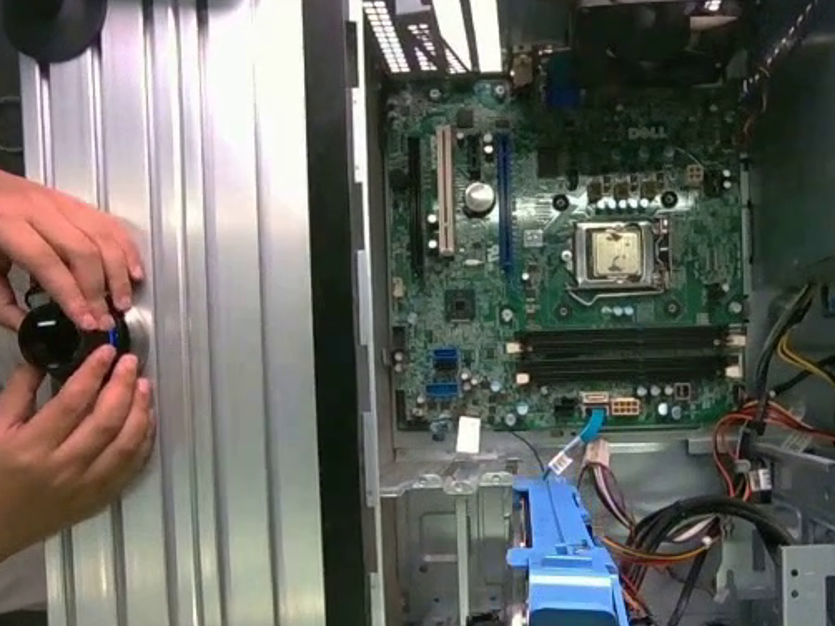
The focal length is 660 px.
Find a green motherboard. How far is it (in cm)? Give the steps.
Pixel: (566, 243)
Opposite edges: (389, 256), (740, 251)
Span in pixels = sqrt((740 - 389)**2 + (256 - 251)**2) = 351 px
True span ~ 24.4 cm
Depth = focal length * true span / span in pixels = 660 * 24.4 / 351 = 45.9 cm
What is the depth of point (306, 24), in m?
0.300
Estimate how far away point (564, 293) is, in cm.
45.7
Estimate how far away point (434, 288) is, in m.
0.459
